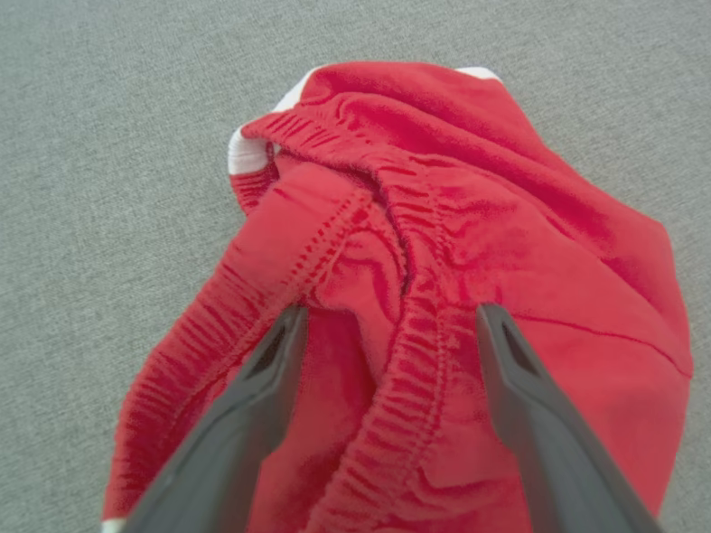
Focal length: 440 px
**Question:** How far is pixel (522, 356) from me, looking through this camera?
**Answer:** 87 mm or so.

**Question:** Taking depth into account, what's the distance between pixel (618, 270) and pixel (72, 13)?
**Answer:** My estimate is 279 mm.

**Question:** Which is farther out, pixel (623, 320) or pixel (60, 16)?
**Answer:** Pixel (60, 16) is further away.

